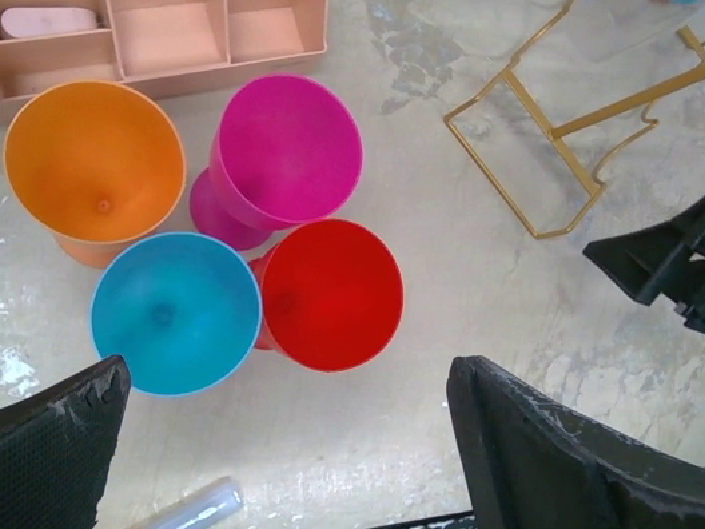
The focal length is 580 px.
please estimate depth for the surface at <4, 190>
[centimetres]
40.3 cm
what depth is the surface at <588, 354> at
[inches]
23.2 in
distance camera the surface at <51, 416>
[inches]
4.1 in
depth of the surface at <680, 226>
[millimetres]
420 mm
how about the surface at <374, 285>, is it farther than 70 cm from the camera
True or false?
false
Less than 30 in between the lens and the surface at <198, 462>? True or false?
true
